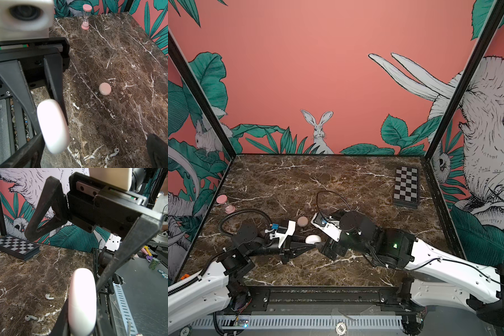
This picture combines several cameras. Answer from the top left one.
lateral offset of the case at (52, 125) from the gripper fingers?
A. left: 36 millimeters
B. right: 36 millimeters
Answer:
A
